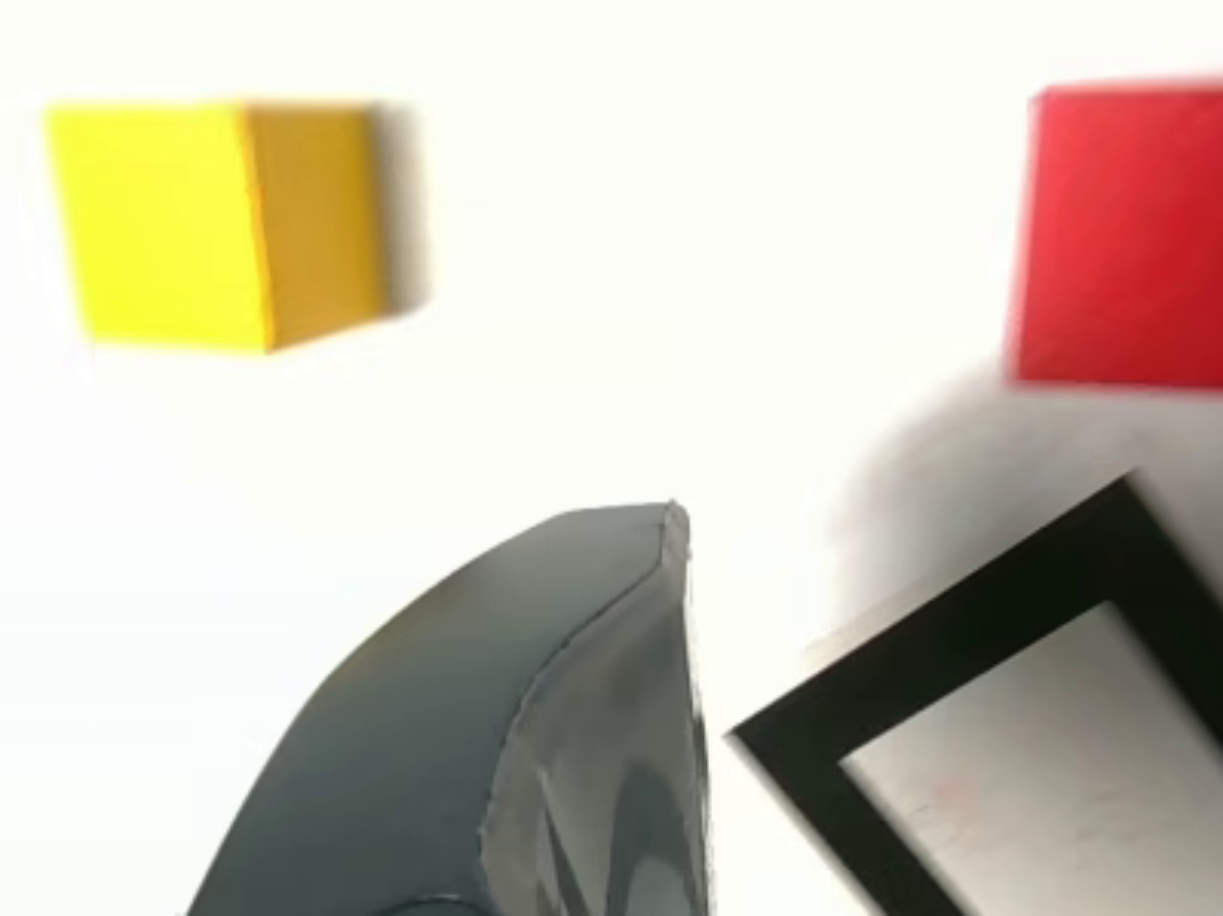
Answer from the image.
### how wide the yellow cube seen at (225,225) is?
about 1.5in

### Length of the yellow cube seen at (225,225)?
about 2.1in

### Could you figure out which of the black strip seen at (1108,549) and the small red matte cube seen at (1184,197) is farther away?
the black strip

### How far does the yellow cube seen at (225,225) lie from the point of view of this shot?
about 7.7in

